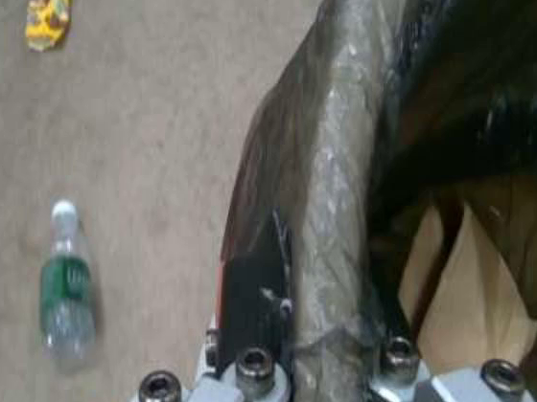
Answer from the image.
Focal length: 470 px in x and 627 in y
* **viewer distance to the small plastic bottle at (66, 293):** 50.9 cm
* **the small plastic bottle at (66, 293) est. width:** 5.3 cm
